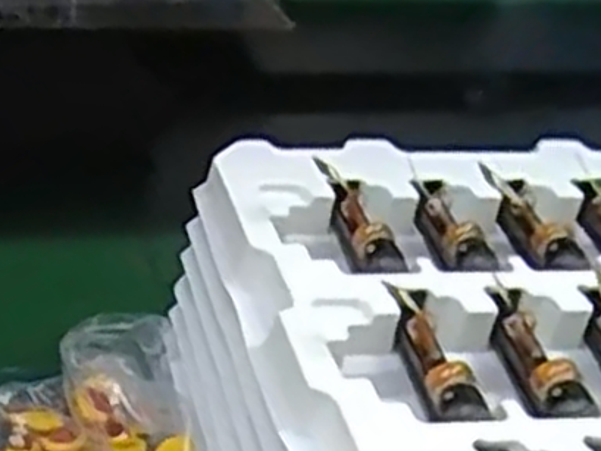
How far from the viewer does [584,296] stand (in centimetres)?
43.4

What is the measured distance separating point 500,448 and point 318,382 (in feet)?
0.196

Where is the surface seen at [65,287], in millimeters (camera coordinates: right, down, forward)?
(-160, 42, 720)

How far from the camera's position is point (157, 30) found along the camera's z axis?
32.28 inches

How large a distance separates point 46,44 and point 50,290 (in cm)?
18.5

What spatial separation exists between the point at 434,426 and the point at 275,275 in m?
0.084

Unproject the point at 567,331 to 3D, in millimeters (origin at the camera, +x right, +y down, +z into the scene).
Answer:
(97, 40, 431)

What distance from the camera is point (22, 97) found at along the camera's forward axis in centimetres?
74.8

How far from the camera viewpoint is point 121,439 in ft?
1.528

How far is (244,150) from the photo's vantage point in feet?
1.559

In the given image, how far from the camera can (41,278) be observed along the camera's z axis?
0.705 meters

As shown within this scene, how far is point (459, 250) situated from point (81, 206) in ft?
1.146

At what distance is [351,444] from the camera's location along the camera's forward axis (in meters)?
0.343

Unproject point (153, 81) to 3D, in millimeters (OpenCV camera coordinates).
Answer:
(-108, -106, 784)

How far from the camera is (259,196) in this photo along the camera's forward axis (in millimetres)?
449

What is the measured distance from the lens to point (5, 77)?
742mm
